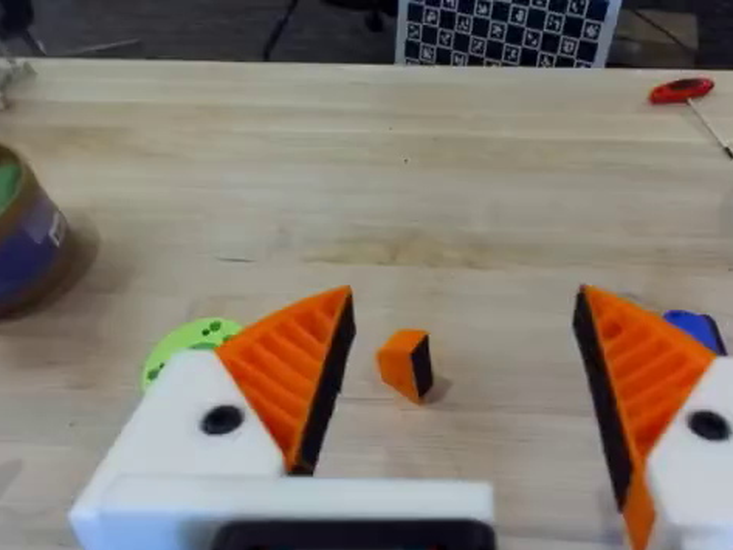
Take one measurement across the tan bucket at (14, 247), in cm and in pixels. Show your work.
Physical size ≈ 14.5 cm
Opposite edges: (14, 151), (14, 315)
Size in the image = 315 - 151 = 164 px
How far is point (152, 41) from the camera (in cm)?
244.2
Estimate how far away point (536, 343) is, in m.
0.48
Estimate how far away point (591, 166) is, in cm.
60.3
